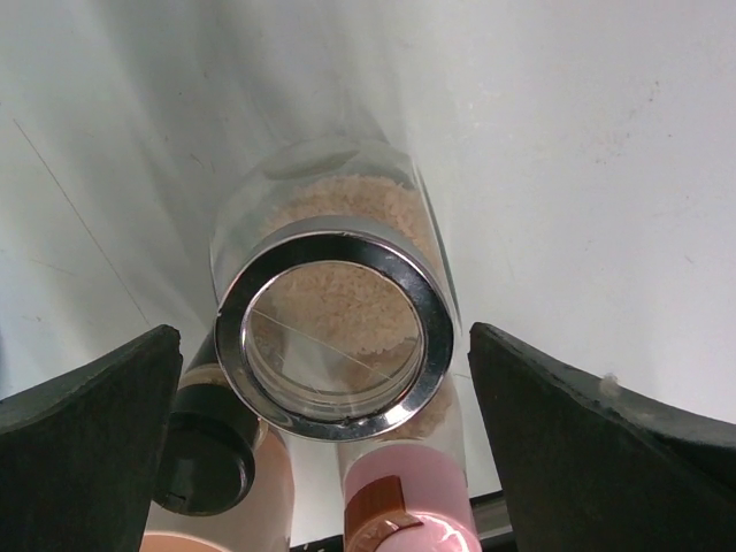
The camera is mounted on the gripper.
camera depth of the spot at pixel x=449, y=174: 23 centimeters
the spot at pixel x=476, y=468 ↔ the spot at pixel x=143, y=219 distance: 23 centimeters
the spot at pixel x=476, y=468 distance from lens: 29 centimeters
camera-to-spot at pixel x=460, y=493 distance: 17 centimeters
